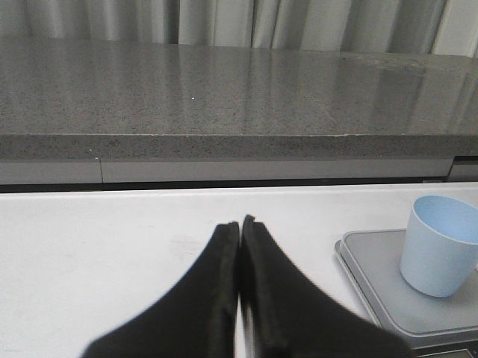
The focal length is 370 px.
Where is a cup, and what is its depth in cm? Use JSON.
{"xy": [441, 247], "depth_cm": 33.8}
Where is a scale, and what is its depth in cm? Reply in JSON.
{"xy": [438, 327], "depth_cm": 34.3}
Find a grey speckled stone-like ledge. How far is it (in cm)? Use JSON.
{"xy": [80, 98], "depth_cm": 62.9}
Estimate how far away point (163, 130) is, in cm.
54.0
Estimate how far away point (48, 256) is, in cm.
43.7
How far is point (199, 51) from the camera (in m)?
1.015
